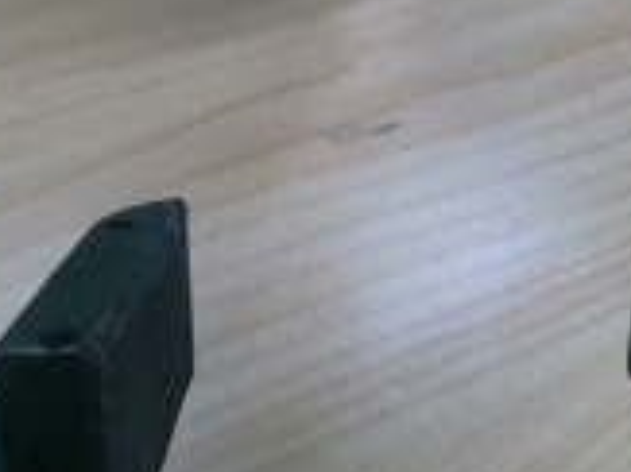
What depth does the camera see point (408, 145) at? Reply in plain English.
From the lens, point (408, 145) is about 19.5 cm away.
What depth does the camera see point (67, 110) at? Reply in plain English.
From the lens, point (67, 110) is about 18.4 cm away.
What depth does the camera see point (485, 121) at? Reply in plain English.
From the lens, point (485, 121) is about 20.4 cm away.
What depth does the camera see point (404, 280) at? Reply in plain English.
From the lens, point (404, 280) is about 17.5 cm away.
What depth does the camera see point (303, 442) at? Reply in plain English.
From the lens, point (303, 442) is about 15.1 cm away.
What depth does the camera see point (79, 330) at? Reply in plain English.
From the lens, point (79, 330) is about 7.1 cm away.
